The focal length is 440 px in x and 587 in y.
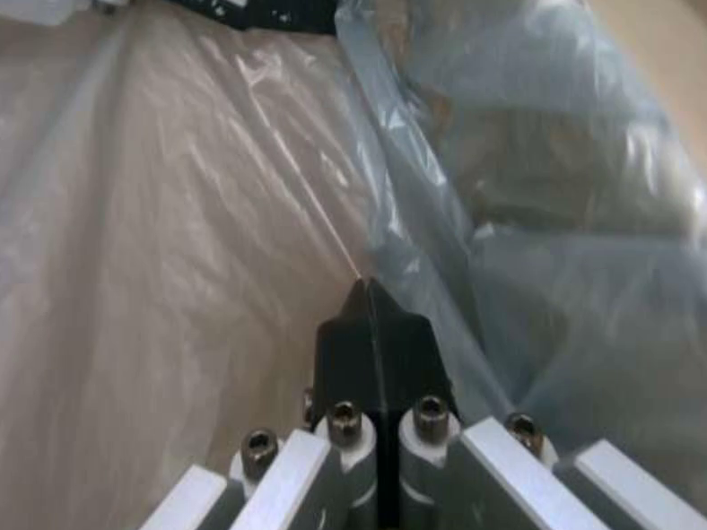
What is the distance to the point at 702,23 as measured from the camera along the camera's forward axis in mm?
236

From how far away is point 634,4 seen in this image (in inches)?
10.33

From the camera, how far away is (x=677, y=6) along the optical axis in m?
0.24

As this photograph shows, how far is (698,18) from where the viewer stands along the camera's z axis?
23.6 cm

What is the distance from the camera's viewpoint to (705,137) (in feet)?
0.82

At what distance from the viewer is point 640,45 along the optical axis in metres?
0.27
